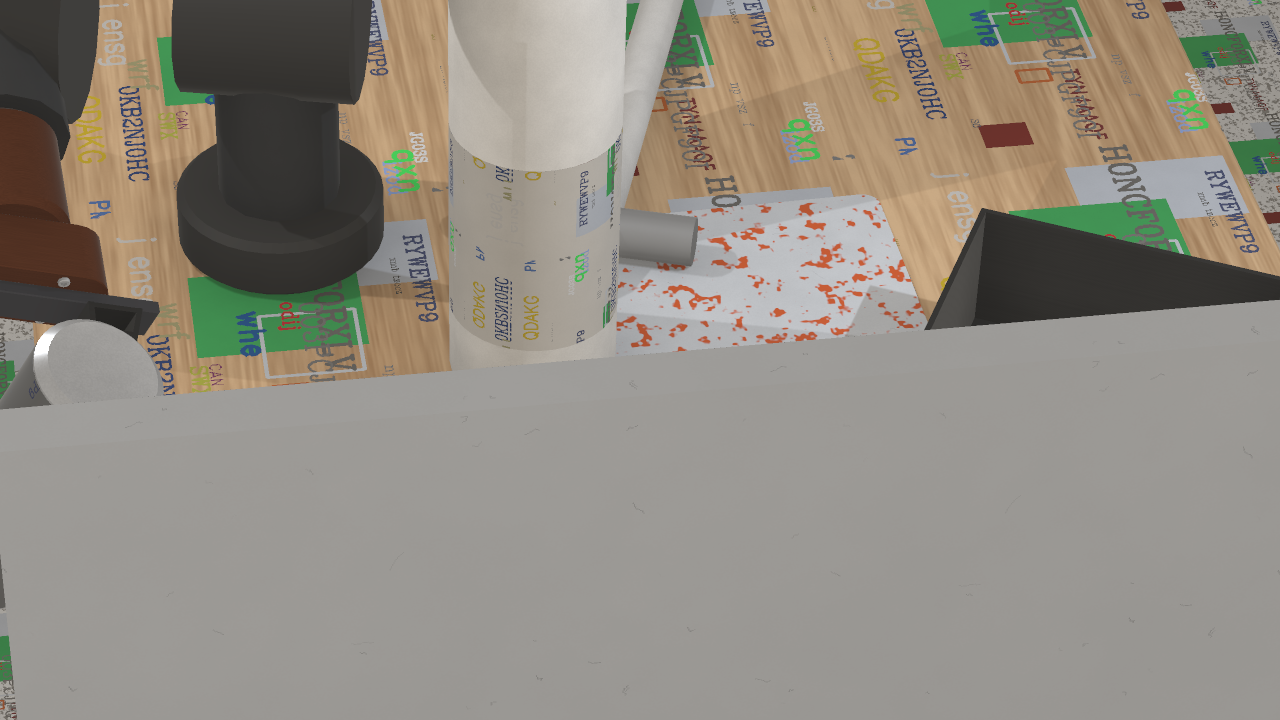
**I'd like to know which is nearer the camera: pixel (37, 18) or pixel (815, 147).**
pixel (37, 18)

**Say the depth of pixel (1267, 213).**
11.9 ft

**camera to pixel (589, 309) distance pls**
6.5 ft

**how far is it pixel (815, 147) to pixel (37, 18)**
2.3 ft

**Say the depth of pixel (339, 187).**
6.9 ft

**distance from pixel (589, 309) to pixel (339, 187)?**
0.6 ft

